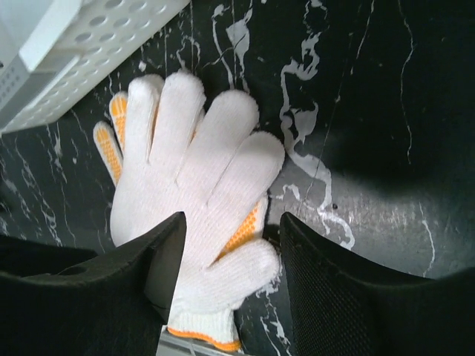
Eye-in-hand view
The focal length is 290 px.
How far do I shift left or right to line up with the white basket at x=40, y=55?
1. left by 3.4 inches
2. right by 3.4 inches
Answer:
1.
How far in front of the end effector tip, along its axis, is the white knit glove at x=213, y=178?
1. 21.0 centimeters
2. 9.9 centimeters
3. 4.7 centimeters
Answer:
3.
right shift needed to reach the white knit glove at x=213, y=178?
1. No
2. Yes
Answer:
1.
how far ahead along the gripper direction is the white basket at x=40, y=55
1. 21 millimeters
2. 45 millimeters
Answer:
2.
